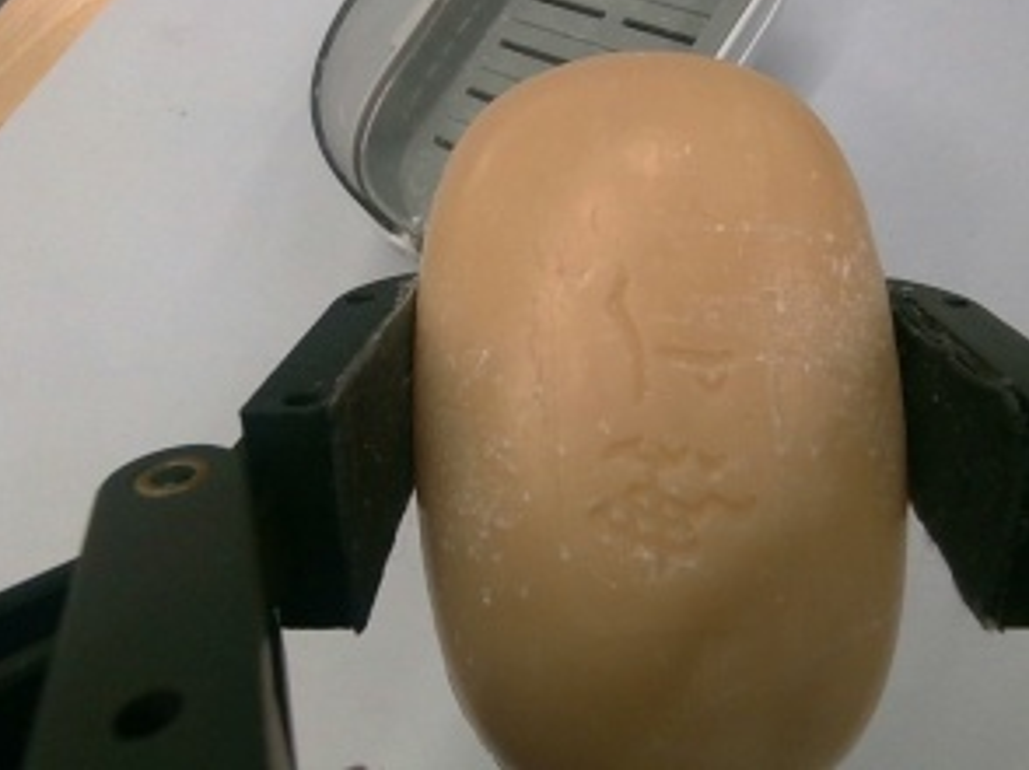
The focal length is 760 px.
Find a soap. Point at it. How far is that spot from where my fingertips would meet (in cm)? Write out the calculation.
Where the fingertips would meet: at (635, 317), depth ≈ 10.8 cm
Soap: at (659, 439), depth ≈ 7.8 cm
Forward = object depth − fingertip depth = 7.8 − 10.8 = -3.0 cm
Right of the fingertips ≈ 0.1 cm
Down from the fingertips ≈ 1.4 cm
Distance = √(forward² + right² + down²) = √((-3.0)² + 0.1² + 1.4²) = 3.3 cm
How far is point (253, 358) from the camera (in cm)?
22.8
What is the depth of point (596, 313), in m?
0.081
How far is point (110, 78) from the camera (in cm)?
25.7
